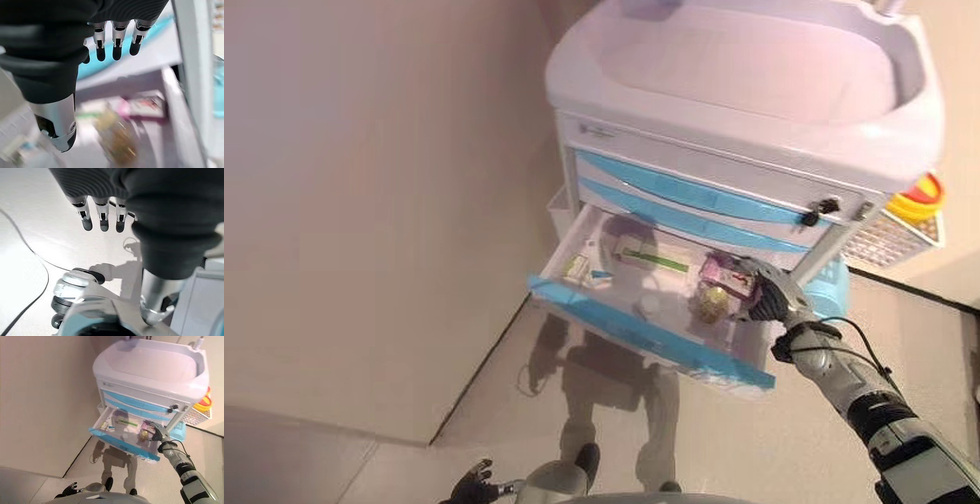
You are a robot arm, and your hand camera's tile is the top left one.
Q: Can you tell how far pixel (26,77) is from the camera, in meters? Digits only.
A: 0.040
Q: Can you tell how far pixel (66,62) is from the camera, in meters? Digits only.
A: 0.042
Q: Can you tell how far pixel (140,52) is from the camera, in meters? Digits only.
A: 0.170
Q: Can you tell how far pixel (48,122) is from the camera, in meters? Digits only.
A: 0.053
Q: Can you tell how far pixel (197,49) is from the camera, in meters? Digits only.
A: 0.156
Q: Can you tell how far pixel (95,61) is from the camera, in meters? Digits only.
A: 0.197
